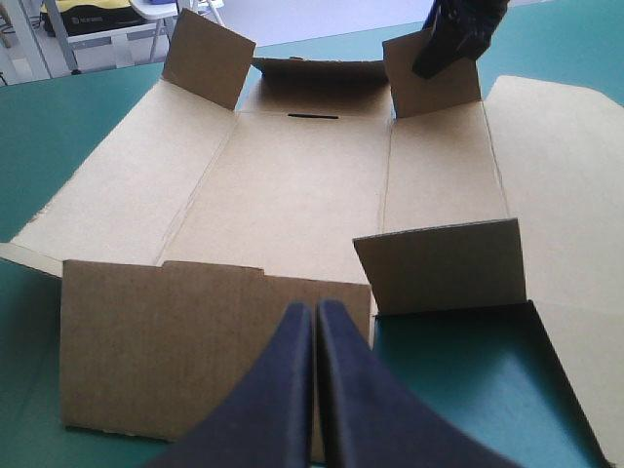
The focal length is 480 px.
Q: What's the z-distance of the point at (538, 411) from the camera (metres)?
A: About 0.283 metres
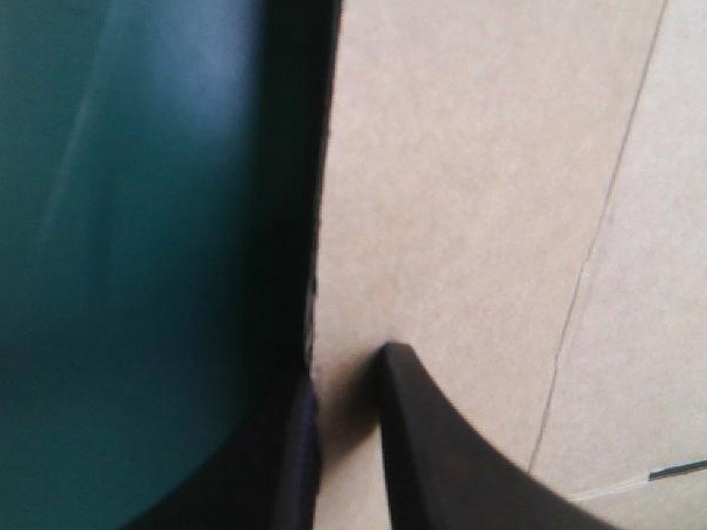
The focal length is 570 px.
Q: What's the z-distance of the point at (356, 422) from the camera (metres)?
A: About 0.122 metres
